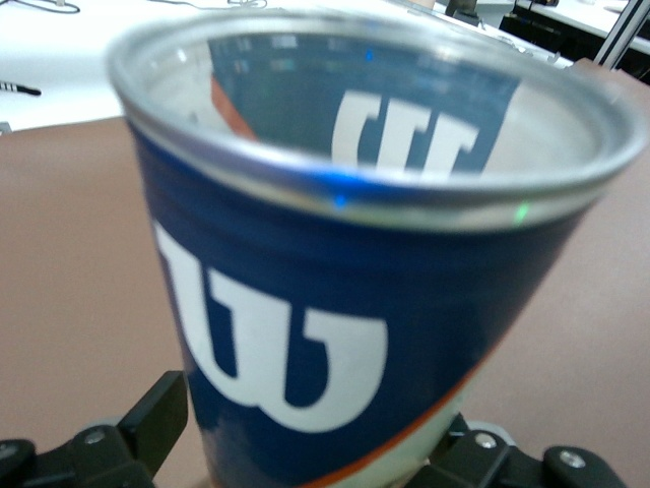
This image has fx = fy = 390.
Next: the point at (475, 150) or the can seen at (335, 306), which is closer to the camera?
The can seen at (335, 306)
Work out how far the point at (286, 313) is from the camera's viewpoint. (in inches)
3.7 in
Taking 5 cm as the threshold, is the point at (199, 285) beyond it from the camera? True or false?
True
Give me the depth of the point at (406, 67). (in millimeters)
161 mm
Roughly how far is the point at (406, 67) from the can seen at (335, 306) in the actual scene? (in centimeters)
11.6 cm
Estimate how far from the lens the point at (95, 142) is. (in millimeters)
394 mm
